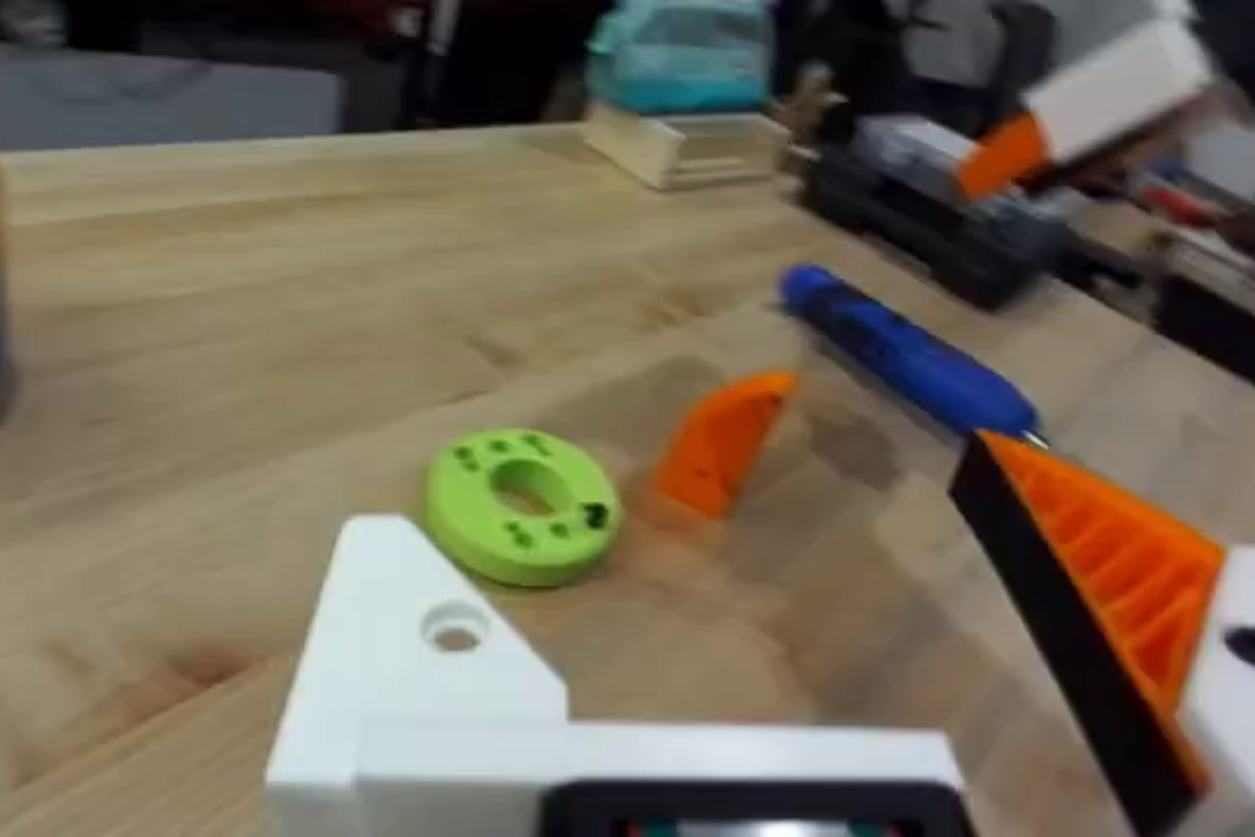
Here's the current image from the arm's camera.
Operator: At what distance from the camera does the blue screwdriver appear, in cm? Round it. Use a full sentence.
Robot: Looking through the camera, the blue screwdriver is about 56 centimetres away.
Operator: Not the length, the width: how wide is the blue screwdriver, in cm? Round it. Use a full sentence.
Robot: The estimated width of the blue screwdriver is 4 centimetres.
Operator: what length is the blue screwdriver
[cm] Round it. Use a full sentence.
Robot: At its longest, the blue screwdriver measures roughly 21 centimetres.
